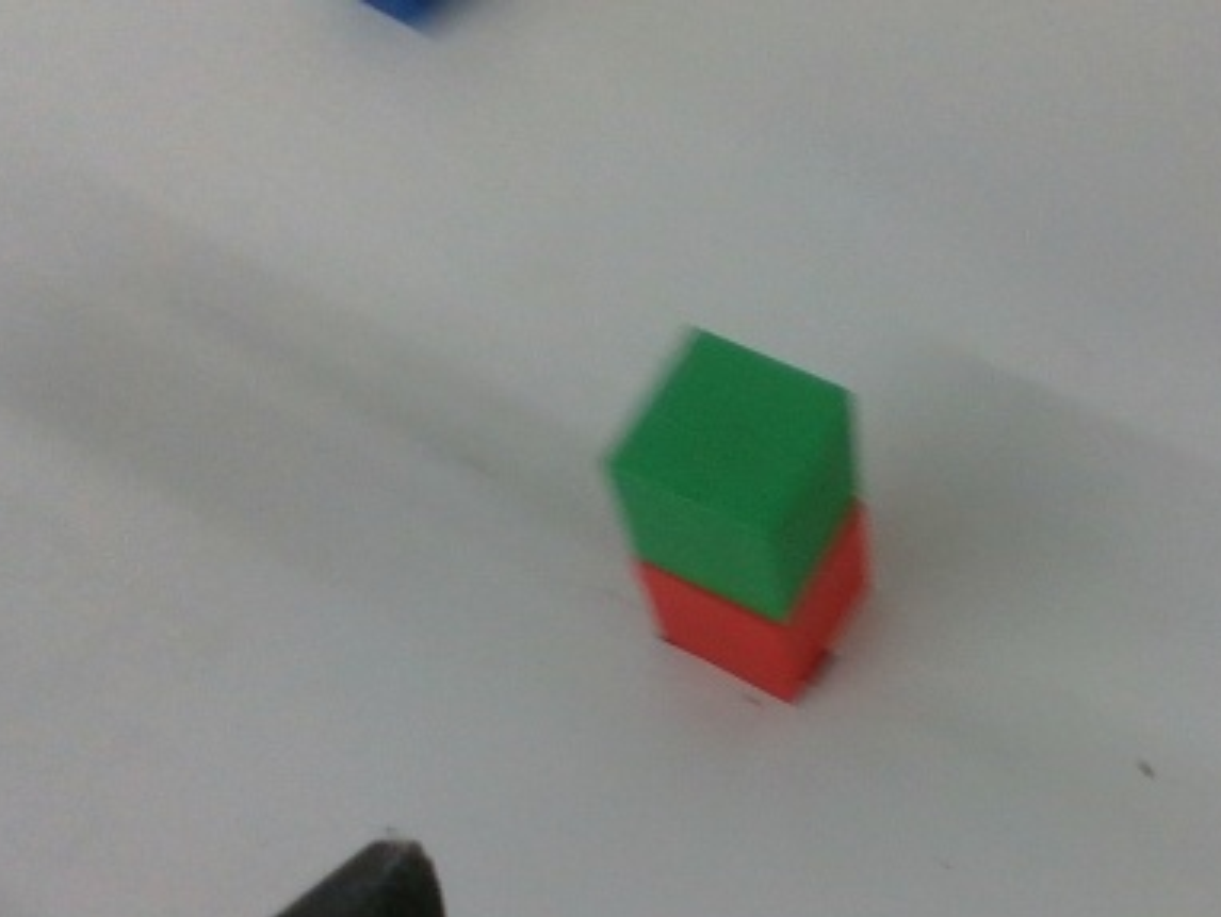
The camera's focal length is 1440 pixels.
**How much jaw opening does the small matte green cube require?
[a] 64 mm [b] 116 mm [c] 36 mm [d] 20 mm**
[a] 64 mm

